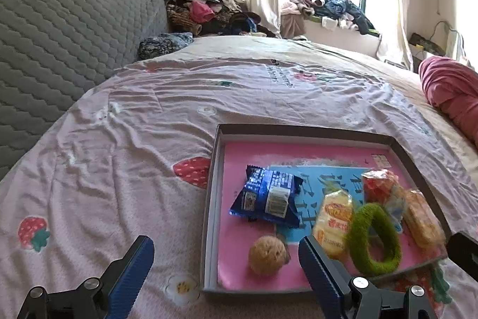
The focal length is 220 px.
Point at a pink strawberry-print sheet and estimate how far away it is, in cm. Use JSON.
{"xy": [108, 157], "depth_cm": 30.2}
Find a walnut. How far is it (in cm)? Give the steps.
Position in the image: (268, 255)
Endpoints: (251, 271), (282, 241)
Size in pixels = sqrt((282 - 251)^2 + (271 - 241)^2) = 43 px
Real size: about 3.6 cm
Distance from the camera = focal length * real size / size in pixels = 220 * 3.6 / 43 = 18.4 cm
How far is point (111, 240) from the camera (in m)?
0.205
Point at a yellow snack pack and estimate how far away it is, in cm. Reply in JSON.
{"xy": [334, 224], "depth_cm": 18.7}
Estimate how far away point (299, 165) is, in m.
0.284
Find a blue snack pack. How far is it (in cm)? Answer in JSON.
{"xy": [267, 195], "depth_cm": 21.7}
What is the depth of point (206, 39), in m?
1.152
